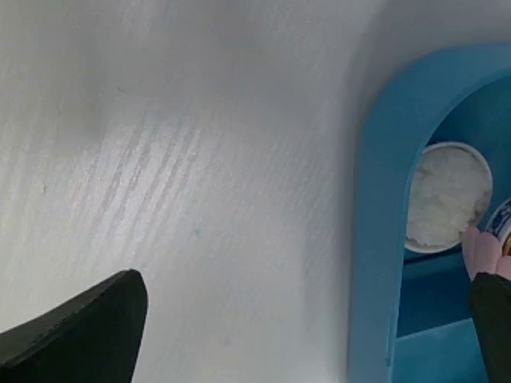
How far is the white rice cup at (446,196) from the end of the gripper fingers? Answer in mm.
79

